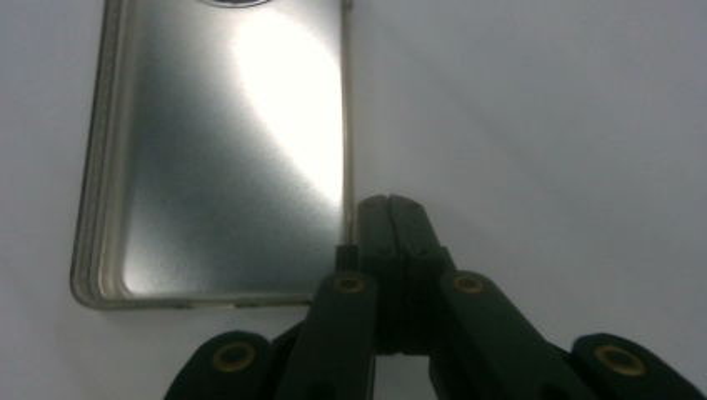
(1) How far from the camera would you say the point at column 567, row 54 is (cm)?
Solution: about 12.6 centimeters
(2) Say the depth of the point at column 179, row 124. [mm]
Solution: about 102 millimeters
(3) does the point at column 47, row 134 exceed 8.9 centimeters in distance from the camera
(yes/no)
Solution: yes
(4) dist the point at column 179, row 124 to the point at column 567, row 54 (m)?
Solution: about 0.130 meters
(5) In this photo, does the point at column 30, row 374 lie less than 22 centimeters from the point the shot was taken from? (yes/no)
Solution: yes
